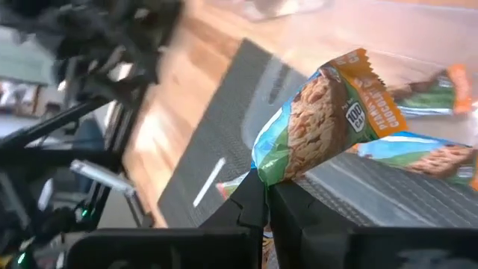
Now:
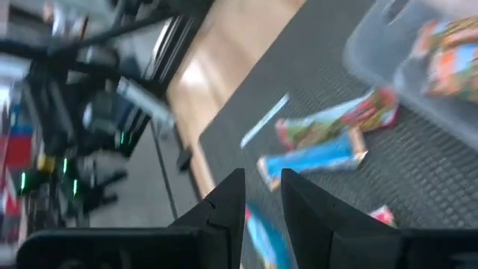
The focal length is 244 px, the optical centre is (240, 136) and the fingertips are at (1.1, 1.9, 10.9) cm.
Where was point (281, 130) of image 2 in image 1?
[222, 190]
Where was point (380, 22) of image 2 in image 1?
[265, 104]
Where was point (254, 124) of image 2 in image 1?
[201, 185]
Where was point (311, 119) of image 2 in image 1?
[241, 179]
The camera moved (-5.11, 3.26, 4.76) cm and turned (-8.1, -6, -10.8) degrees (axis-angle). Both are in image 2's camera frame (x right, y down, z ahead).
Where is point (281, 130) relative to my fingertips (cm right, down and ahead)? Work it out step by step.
In image 1: (222, 190)
Lens distortion: small
Corrected for the turn = (222, 190) rotated by (8.1, 6, 10.8) degrees = (241, 153)
Disparity in x = 241 - 281 = -40 px
Pixels from centre = 241 - 240 = 1 px
Depth = (focal length · move right - pixels from centre · move ahead) / disparity = (244 · (-5.11) - 1 · 4.76) / (-40) = (-1246.84 - 4.76) / (-40) = -1251.6 / (-40) = 31.3 cm
Right of the camera = (x - centre x) · depth / focal length = (281 - 240) · 31.3 / 244 = 5.3 cm
Down from the camera = (y - centre y) · depth / focal length = (130 - 136) · 31.3 / 244 = -0.8 cm
Offset = (right, down, depth) - fingertips = (5.3, -0.8, 31.3) - (1.1, 1.9, 10.9) = (4.2, -2.7, 20.4) cm
If I closed now, would that point be between the fingertips? no
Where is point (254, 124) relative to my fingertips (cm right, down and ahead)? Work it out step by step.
In image 1: (201, 185)
Lens distortion: small
Corrected for the turn = (201, 185) rotated by (8.1, 6, 10.8) degrees = (222, 144)
Disparity in x = 222 - 254 = -32 px
Pixels from centre = 222 - 240 = -18 px
Depth = (focal length · move right - pixels from centre · move ahead) / disparity = (244 · (-5.11) - (-18) · 4.76) / (-32) = (-1246.84 - (-85.68)) / (-32) = -1161.16 / (-32) = 36.3 cm
Right of the camera = (x - centre x) · depth / focal length = (254 - 240) · 36.3 / 244 = 2.1 cm
Down from the camera = (y - centre y) · depth / focal length = (124 - 136) · 36.3 / 244 = -1.8 cm
Offset = (right, down, depth) - fingertips = (2.1, -1.8, 36.3) - (1.1, 1.9, 10.9) = (1.0, -3.7, 25.4) cm
If I closed now, would that point be between the fingertips? no
